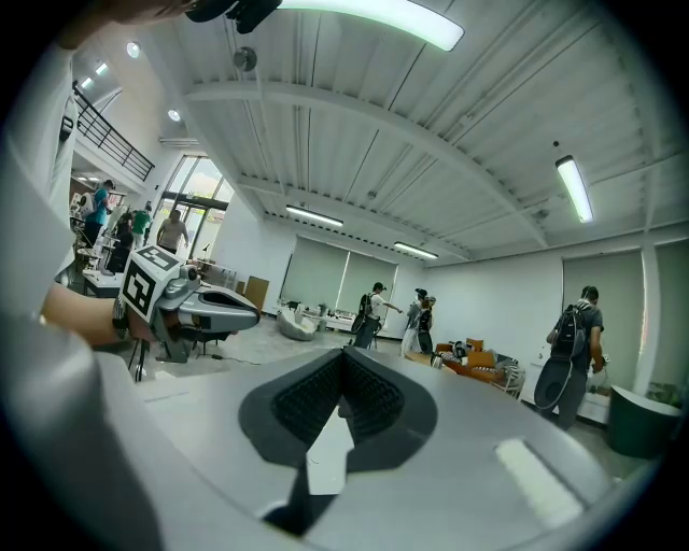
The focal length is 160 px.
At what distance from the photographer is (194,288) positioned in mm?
188

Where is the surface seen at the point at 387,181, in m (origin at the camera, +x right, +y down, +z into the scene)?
(0.622, -1.315, 2.162)

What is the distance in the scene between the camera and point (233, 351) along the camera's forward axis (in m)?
1.989

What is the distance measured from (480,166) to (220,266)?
575.3cm

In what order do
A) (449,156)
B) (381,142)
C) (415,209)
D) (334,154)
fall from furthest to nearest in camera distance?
(415,209), (334,154), (381,142), (449,156)

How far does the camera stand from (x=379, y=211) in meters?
3.057

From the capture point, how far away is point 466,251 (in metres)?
3.541

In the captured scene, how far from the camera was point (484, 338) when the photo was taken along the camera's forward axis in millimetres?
2792

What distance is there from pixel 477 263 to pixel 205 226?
27.494ft

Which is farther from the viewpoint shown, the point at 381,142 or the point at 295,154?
the point at 295,154

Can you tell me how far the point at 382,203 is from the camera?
2.778 metres

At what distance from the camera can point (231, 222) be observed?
4.355 m

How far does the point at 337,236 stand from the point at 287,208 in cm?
221.4

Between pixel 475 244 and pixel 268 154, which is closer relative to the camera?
pixel 268 154

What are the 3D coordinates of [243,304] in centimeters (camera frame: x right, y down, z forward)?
(-14.9, 4.9, 21.6)

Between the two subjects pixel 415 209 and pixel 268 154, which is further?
pixel 415 209

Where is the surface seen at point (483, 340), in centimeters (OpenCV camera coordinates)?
(310.8, 155.5, 279.9)

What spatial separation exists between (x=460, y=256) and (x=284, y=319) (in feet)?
14.554

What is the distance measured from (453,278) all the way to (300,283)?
14.940ft

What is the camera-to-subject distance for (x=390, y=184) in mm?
2206

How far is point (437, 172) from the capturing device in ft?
5.572

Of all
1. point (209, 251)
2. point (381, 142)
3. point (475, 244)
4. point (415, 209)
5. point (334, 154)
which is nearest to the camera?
point (381, 142)

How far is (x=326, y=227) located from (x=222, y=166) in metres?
3.149
